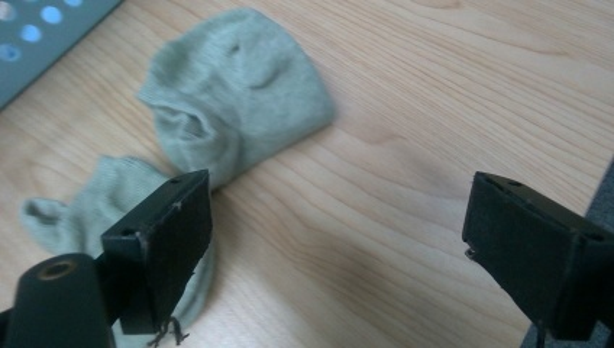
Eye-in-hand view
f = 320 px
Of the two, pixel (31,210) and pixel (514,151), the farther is pixel (514,151).
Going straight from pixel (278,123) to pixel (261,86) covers 0.9 in.
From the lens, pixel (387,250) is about 5.9 in away.
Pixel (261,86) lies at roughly 6.3 in from the camera.
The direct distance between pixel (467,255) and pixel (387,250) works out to 1.4 in.
